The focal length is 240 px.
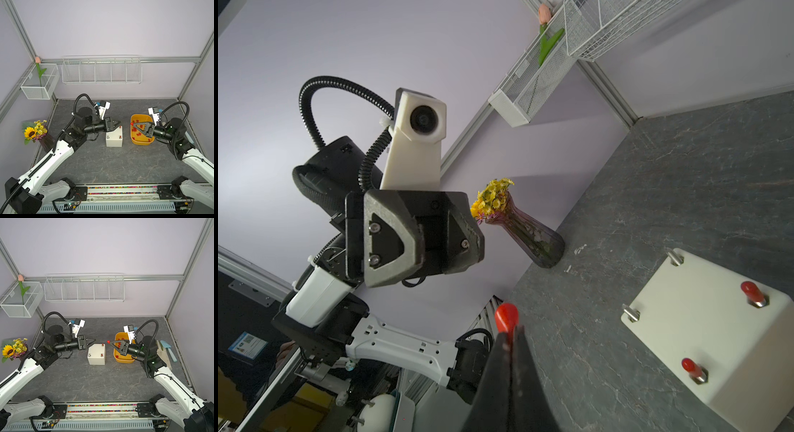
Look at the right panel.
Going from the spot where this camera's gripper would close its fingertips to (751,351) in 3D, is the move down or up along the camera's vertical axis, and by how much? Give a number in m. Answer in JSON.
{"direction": "down", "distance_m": 0.054}

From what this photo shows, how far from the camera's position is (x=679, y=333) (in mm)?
240

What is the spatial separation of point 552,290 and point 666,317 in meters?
0.36

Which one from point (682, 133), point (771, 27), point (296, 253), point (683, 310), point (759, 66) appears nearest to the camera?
point (683, 310)

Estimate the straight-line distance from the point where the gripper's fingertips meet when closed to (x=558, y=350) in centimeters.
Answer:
45.3

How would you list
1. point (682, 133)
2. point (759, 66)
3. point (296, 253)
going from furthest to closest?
1. point (296, 253)
2. point (682, 133)
3. point (759, 66)

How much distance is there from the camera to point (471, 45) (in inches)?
25.81

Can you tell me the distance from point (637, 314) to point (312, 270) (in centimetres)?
45.7

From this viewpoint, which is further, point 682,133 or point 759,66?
point 682,133

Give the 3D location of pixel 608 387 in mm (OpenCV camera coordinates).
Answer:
(156, 244, 374)

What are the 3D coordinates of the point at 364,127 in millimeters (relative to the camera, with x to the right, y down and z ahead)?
(-371, -218, 636)

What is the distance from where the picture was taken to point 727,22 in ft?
1.41

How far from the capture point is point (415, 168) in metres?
0.17

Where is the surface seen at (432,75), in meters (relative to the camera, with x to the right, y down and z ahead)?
(-0.197, -0.355, 0.649)

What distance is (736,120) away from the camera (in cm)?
46.3

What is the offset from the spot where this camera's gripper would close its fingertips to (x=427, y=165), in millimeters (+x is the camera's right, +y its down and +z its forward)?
(-59, -83, 82)

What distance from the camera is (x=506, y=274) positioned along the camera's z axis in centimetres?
80.5

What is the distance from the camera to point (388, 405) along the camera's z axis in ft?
2.41

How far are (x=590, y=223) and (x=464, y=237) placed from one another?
52.9 centimetres

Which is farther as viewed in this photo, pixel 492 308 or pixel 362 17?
pixel 492 308

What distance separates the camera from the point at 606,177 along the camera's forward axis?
70.1 centimetres

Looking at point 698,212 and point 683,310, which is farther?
point 698,212

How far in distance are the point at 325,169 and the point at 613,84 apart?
806mm

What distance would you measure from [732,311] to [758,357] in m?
0.03

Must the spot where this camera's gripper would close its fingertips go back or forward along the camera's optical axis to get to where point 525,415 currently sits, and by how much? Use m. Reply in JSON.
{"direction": "back", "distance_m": 0.037}

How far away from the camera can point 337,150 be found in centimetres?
23.2

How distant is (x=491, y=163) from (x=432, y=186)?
55.5 cm
